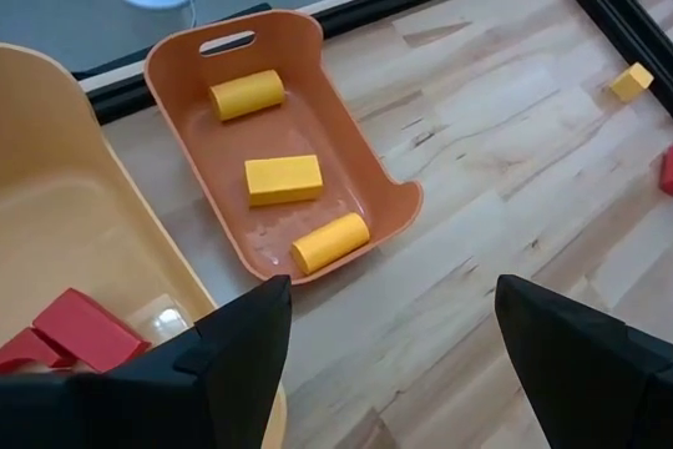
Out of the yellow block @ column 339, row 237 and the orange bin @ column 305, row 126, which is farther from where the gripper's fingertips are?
the orange bin
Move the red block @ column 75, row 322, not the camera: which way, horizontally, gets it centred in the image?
right
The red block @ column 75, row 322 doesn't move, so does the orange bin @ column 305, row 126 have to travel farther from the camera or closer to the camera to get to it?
closer
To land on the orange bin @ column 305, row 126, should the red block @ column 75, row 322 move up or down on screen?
up
